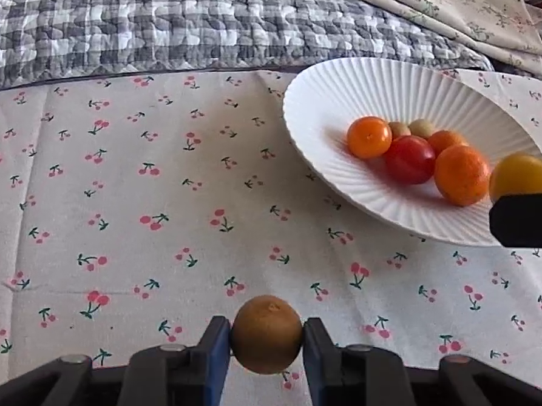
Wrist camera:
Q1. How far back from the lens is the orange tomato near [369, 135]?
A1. Its depth is about 12.0 inches.

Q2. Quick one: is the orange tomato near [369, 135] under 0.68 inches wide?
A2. No

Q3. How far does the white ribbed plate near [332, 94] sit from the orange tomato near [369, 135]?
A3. 2.6 inches

